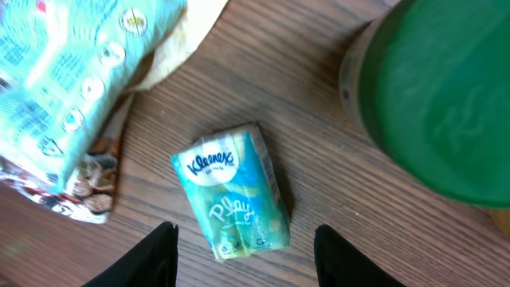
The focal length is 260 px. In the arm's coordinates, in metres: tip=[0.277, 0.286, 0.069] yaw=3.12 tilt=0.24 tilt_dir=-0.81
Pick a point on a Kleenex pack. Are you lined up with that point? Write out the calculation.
Kleenex pack: at (224, 167)
Where the gripper would land: (269, 180)
Offset right in the image ≈ -0.026 m
Offset up in the image ≈ 0.006 m
Image right, in the arm's axes = (cos(yaw), sin(yaw)) = (cos(3.12), sin(3.12)) = (-1.000, 0.022)
Image up, in the arm's axes = (-sin(yaw), cos(yaw)) = (-0.022, -1.000)
Move = offset right · image right + offset up · image up = -0.026 · (-1.000, 0.022) + 0.006 · (-0.022, -1.000) = (0.026, -0.007) m
Goal = tip + move = (0.277, 0.286) + (0.026, -0.007) = (0.303, 0.279) m
Distance to move = √(0.026² + (-0.007)²) = 0.027 m
Lined up (within 0.02 m)? 0.027 ≥ 0.02, so no
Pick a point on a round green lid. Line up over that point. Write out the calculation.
Round green lid: at (434, 84)
Where the gripper would land: (269, 180)
Offset right in the image ≈ 0.046 m
Offset up in the image ≈ 0.056 m
Image right, in the arm's axes = (cos(yaw), sin(yaw)) = (cos(3.12), sin(3.12)) = (-1.000, 0.022)
Image up, in the arm's axes = (-sin(yaw), cos(yaw)) = (-0.022, -1.000)
Move = offset right · image right + offset up · image up = 0.046 · (-1.000, 0.022) + 0.056 · (-0.022, -1.000) = (-0.047, -0.055) m
Goal = tip + move = (0.277, 0.286) + (-0.047, -0.055) = (0.230, 0.231) m
Distance to move = √((-0.047)² + (-0.055)²) = 0.072 m
Lined up before the move (within 0.02 m)? 0.072 ≥ 0.02, so no
